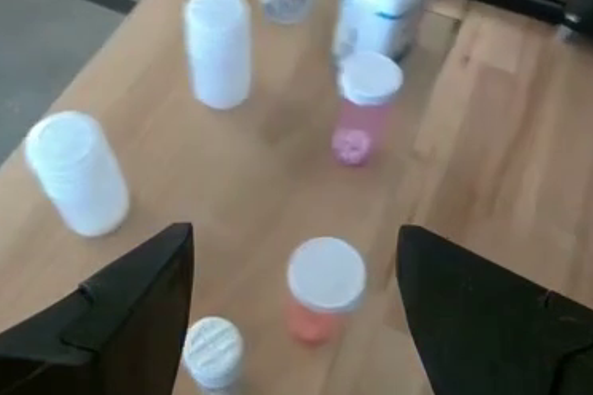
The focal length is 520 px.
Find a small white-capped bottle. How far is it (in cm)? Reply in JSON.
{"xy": [217, 18], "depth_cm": 25.4}
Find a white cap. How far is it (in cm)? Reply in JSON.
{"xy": [327, 276], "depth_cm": 18.0}
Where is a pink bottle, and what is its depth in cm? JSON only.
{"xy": [370, 78], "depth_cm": 22.9}
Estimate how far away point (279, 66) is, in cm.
31.1
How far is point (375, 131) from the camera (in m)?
0.261
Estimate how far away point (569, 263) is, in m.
0.397
